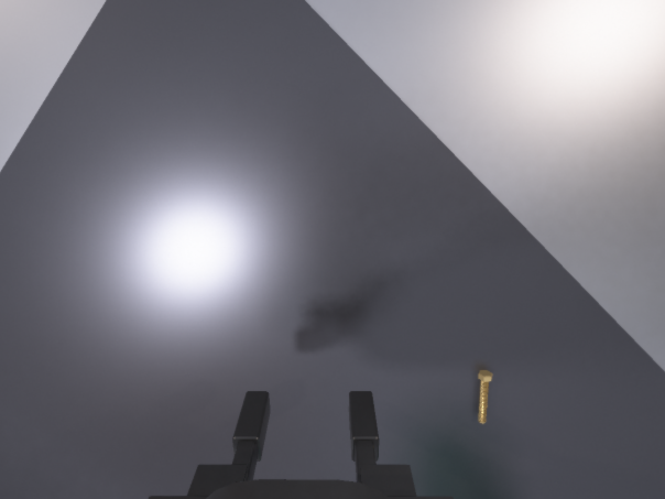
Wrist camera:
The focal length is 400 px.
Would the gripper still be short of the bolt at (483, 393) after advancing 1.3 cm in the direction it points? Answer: Yes.
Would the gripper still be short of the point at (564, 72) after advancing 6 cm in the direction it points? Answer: No.
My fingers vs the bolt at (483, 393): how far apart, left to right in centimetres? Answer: Right by 8.9 cm.
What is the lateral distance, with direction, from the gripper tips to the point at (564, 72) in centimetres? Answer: Right by 10.4 cm.
